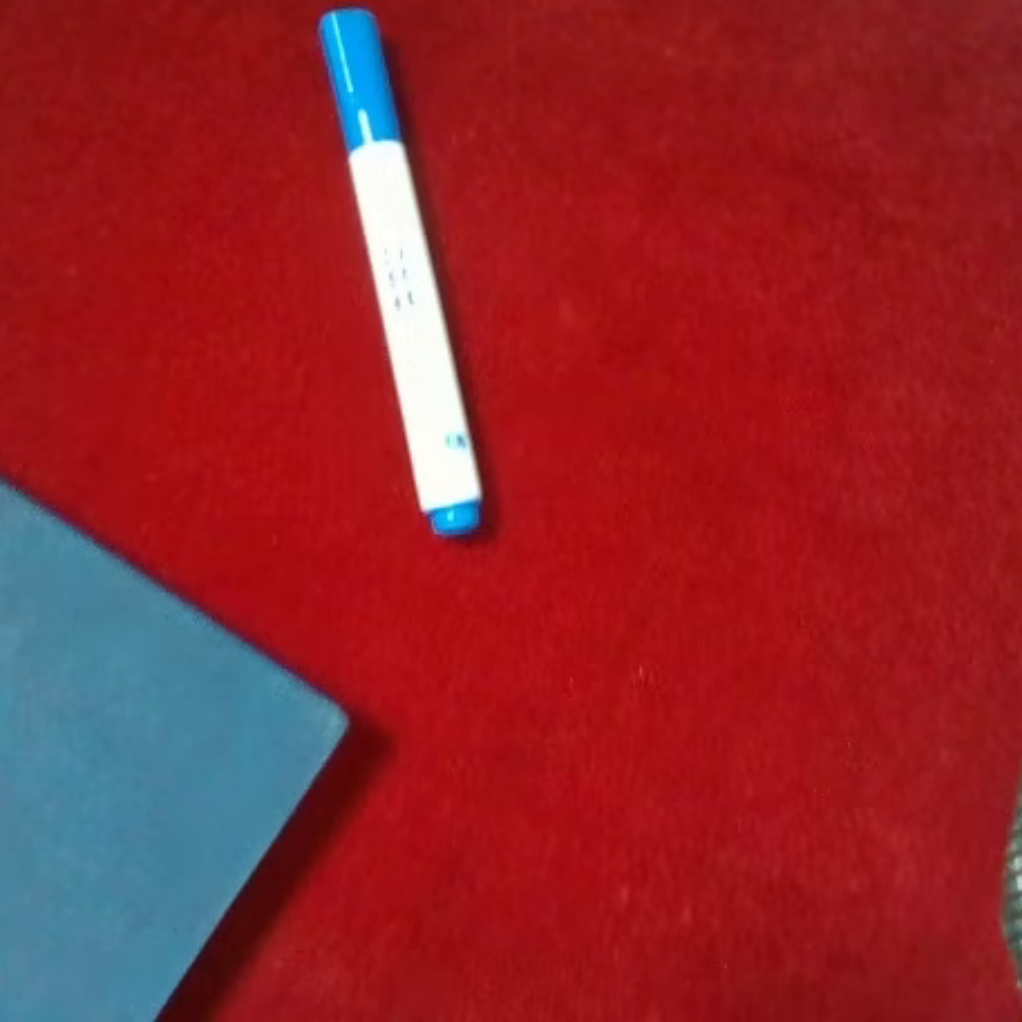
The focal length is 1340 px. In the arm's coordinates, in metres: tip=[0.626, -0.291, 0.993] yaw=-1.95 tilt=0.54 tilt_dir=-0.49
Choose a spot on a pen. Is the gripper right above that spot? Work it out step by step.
Pen: at (410, 305)
Going straight down, the gripper lands at: (401, 742)
Error right in the image ≈ 0.001 m
Error up in the image ≈ 0.116 m
Image right, in the arm's axes = (cos(yaw), sin(yaw)) = (cos(-1.95), sin(-1.95)) = (-0.370, -0.929)
Image up, in the arm's axes = (-sin(yaw), cos(yaw)) = (0.929, -0.370)
Move = error right × image right + error up × image up = 0.001 × (-0.370, -0.929) + 0.116 × (0.929, -0.370) = (0.107, -0.044) m
Goal = tip + move = (0.626, -0.291) + (0.107, -0.044) = (0.733, -0.335) m
Length of the move = √(0.107² + (-0.044)²) = 0.116 m
Lined up (within 0.02 m)? 0.116 ≥ 0.02, so no
